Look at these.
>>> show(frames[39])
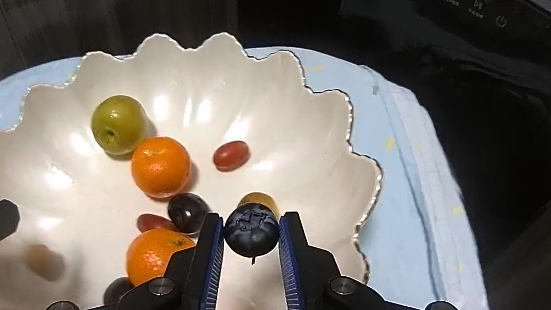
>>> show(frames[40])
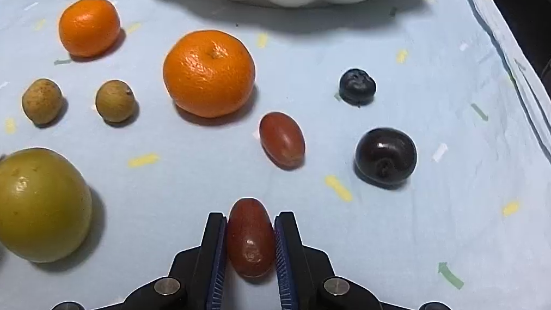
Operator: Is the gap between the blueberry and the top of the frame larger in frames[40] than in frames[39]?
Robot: no
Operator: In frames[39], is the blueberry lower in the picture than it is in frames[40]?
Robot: yes
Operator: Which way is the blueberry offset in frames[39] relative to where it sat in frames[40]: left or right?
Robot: left
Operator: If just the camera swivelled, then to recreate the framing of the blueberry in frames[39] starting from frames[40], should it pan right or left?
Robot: right
